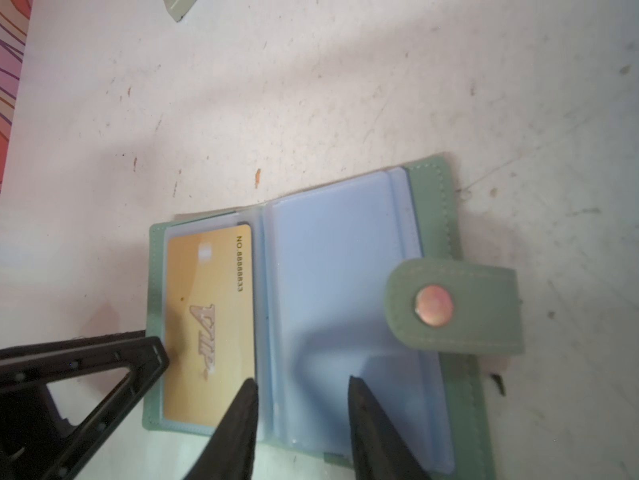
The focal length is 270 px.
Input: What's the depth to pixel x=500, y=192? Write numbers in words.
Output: Ninety-five millimetres
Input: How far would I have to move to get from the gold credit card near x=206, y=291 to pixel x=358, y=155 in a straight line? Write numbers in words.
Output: Ninety-five millimetres
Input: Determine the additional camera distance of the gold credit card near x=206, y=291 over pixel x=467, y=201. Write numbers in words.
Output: Thirty-two millimetres
